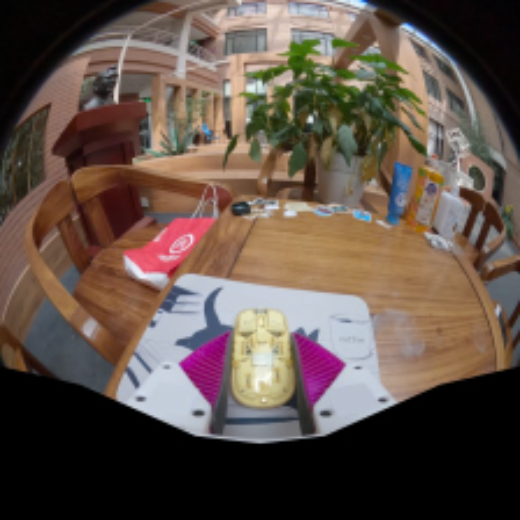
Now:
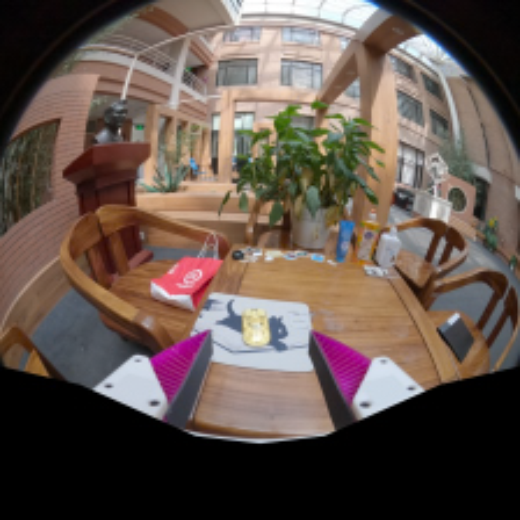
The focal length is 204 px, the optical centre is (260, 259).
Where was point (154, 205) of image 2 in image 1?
[159, 168]
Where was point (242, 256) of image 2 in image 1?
[248, 210]
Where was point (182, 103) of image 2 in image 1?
[188, 71]
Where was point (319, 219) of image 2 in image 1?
[353, 169]
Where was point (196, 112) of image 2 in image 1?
[205, 80]
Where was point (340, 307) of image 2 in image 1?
[414, 303]
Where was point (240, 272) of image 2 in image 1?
[241, 235]
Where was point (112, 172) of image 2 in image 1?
[102, 137]
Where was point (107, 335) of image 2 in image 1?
hidden
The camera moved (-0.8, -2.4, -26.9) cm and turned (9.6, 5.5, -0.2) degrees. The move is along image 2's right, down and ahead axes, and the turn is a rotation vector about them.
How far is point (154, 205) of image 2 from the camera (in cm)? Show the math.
In image 1: (159, 168)
Lens distortion: too large to triangulate
Depth ≈ 229.2 cm
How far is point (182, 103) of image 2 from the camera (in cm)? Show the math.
In image 1: (188, 71)
Lens distortion: too large to triangulate
Depth ≈ 459.6 cm
